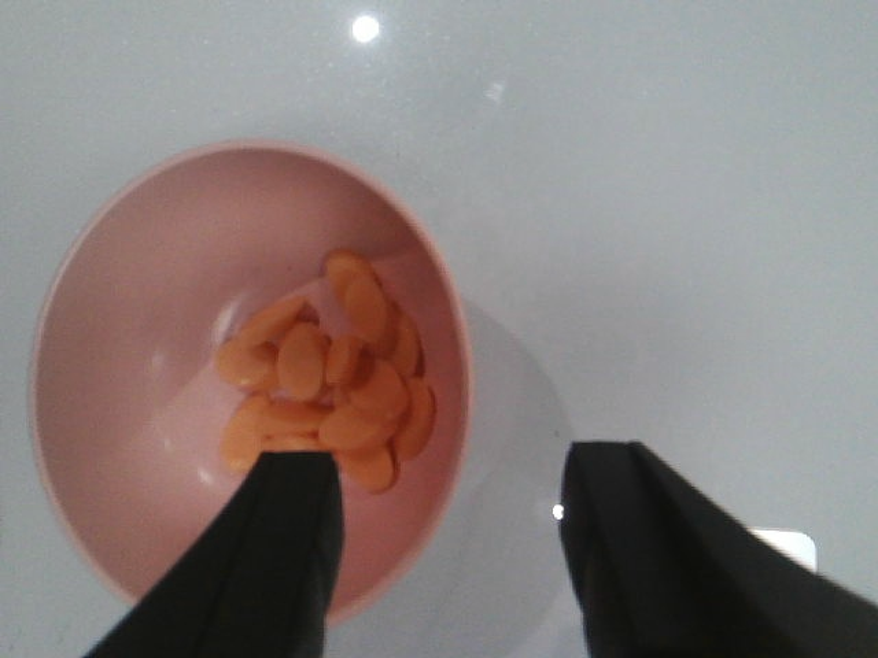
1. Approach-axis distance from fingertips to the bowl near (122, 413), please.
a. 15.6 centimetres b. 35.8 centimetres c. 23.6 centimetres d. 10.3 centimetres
d
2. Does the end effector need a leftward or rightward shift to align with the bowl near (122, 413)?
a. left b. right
a
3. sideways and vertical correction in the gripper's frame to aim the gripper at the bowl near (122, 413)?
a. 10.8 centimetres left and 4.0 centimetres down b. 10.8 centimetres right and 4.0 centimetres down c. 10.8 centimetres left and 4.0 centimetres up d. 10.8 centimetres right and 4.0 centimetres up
a
